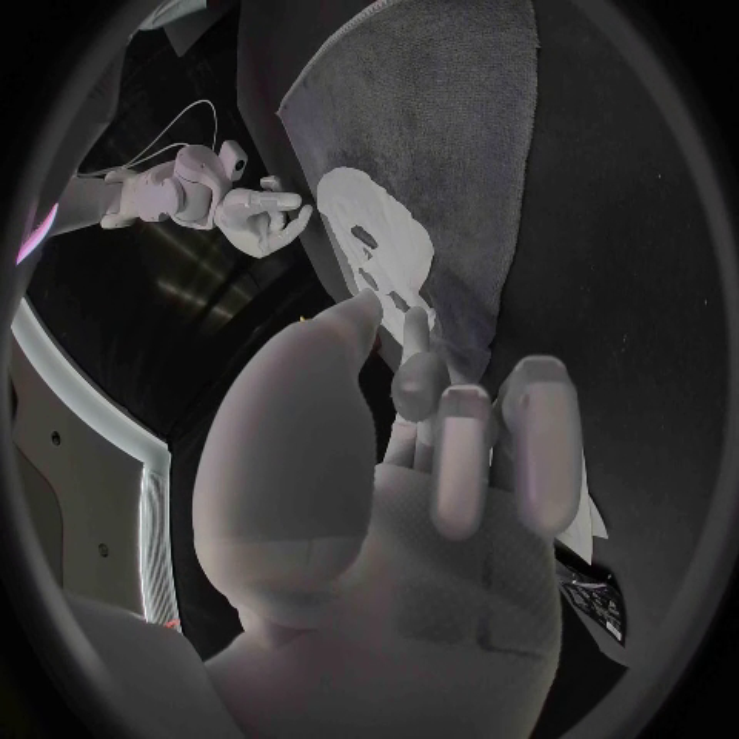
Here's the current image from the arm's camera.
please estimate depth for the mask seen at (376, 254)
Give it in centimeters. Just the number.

21.8

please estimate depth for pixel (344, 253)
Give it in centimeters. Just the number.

31.4

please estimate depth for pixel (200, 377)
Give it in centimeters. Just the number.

113.6

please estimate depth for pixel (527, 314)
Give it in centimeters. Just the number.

9.9

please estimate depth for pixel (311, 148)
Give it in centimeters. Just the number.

18.8

